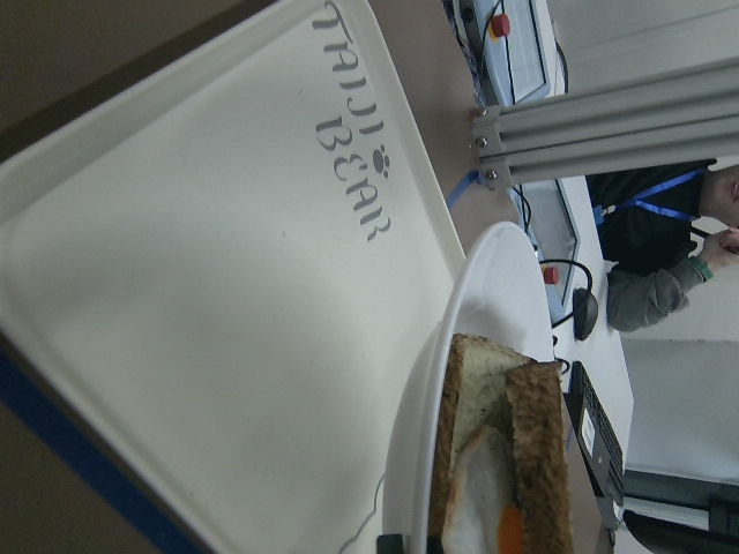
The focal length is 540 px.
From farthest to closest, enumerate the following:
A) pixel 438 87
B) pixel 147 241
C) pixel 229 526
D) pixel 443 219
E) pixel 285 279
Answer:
1. pixel 438 87
2. pixel 443 219
3. pixel 285 279
4. pixel 229 526
5. pixel 147 241

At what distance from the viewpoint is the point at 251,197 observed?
0.246 m

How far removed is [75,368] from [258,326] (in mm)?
81

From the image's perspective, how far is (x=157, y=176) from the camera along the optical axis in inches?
8.18

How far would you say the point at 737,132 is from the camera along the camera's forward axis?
1.184 feet

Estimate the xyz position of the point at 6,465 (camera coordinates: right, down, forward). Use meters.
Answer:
(-0.109, 0.056, 0.161)

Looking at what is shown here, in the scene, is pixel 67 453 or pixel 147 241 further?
pixel 147 241

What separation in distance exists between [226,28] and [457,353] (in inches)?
6.96

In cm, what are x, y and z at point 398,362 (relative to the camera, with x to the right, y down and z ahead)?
(1.8, 5.2, 33.5)

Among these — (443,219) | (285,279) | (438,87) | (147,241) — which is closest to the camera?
(147,241)

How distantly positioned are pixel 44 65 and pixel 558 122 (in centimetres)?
36.0

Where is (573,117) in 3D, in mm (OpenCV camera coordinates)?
(157, -126, 414)

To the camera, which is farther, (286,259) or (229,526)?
(286,259)

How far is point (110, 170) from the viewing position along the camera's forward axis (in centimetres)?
19.2

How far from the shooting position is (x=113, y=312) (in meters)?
0.190

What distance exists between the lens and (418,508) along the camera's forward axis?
14.5 centimetres

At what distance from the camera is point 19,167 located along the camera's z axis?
0.543 feet

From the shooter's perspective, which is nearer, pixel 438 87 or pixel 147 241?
pixel 147 241

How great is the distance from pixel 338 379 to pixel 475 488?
13.6 centimetres

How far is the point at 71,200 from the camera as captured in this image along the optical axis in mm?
181

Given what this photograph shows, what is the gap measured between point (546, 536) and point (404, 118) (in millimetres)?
259

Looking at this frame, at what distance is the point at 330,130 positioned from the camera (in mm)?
296

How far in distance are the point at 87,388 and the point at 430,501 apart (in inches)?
4.68
